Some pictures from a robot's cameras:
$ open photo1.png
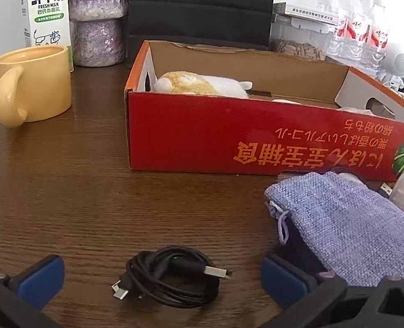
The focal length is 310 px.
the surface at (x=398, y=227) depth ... 0.16 m
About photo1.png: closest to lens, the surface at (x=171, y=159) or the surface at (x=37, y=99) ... the surface at (x=171, y=159)
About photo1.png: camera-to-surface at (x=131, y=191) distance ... 0.23 m
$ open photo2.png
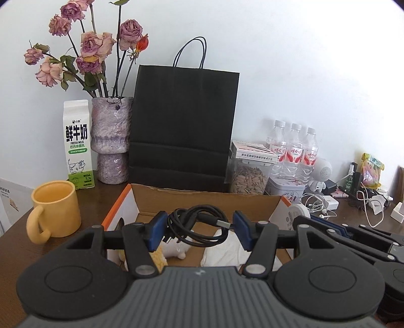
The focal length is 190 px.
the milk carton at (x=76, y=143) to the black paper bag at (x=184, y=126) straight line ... 0.27 m
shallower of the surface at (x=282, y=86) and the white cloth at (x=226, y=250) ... the white cloth at (x=226, y=250)
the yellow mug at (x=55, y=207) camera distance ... 0.24 m
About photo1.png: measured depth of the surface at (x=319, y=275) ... 0.10 m
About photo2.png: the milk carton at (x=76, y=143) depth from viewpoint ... 0.39 m
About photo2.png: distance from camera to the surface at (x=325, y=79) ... 0.50 m
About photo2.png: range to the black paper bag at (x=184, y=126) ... 0.44 m
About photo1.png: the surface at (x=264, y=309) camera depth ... 0.15 m
